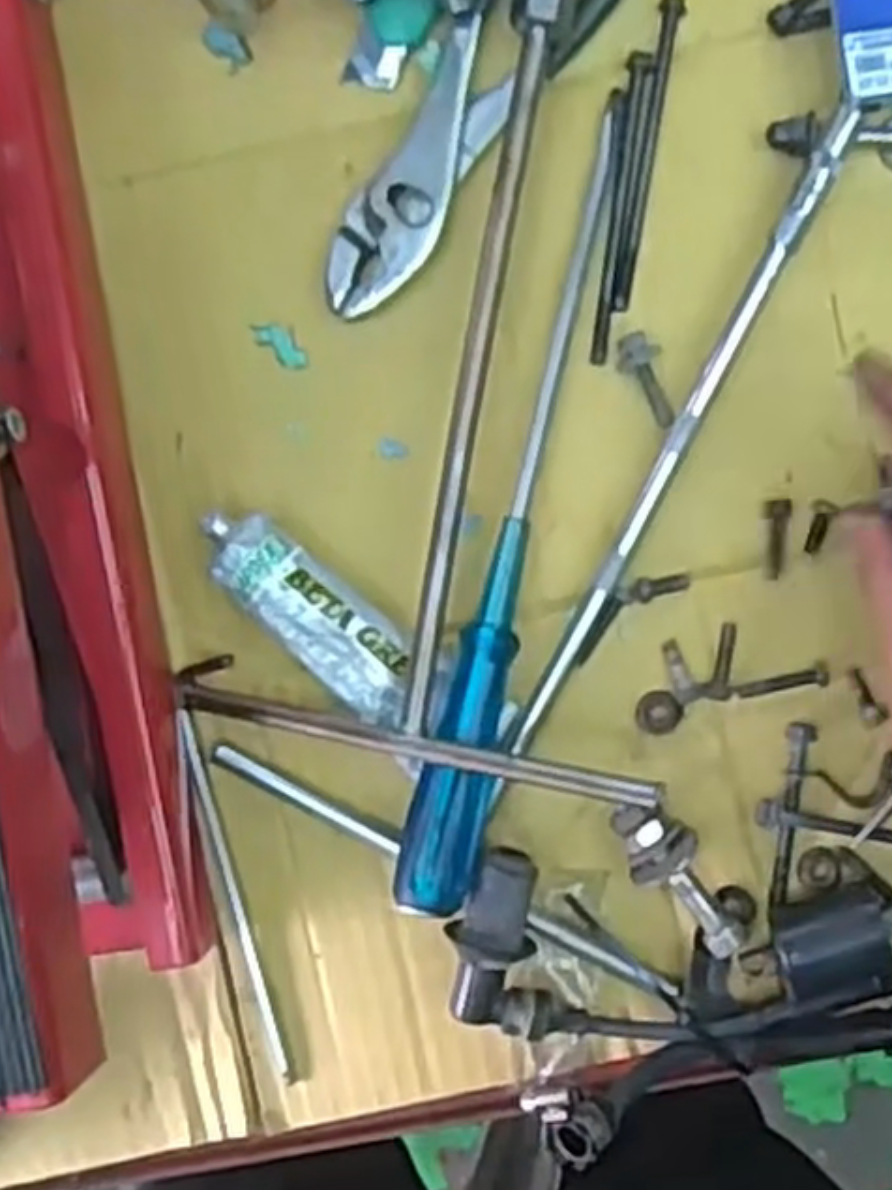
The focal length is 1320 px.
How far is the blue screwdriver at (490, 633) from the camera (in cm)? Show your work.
Edges: (614, 90), (438, 919)
Physical span across the view ≈ 29.7 cm
Span in pixels = √((614 - 438)² + (919 - 90)²) = 847 px
Distance from the camera = focal length × physical span / span in pixels = 1320 × 29.7 / 847 = 46.3 cm
